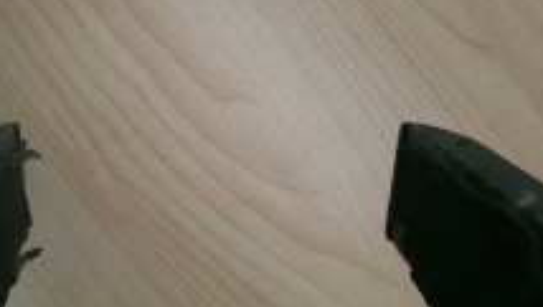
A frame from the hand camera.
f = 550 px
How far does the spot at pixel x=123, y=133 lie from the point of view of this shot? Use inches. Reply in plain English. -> Roughly 8.7 inches from the viewpoint.
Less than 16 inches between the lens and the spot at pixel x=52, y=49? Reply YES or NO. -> YES
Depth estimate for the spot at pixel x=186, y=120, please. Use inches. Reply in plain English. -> Close to 9.0 inches.
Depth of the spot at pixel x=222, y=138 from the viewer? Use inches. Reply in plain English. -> 9.2 inches or so.
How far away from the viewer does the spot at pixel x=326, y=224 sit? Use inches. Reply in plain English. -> It's about 9.9 inches away.
